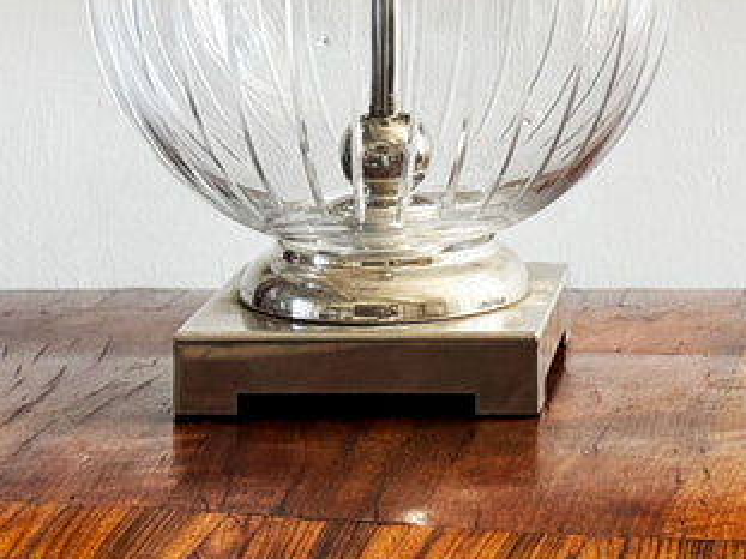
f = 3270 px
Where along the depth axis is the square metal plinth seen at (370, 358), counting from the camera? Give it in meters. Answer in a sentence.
From where the picture was taken, the square metal plinth seen at (370, 358) is about 1.638 meters away.
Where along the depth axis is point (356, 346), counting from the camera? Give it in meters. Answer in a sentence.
From where the picture was taken, point (356, 346) is about 1.637 meters away.
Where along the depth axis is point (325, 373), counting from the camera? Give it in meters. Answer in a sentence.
From where the picture was taken, point (325, 373) is about 1.638 meters away.
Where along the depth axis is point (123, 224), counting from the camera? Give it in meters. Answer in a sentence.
From where the picture was taken, point (123, 224) is about 1.983 meters away.
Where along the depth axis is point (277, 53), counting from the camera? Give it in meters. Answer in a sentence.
From where the picture was taken, point (277, 53) is about 1.640 meters away.
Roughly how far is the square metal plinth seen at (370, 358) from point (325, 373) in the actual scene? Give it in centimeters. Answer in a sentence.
The real-world distance between the square metal plinth seen at (370, 358) and point (325, 373) is approximately 2.4 centimeters.
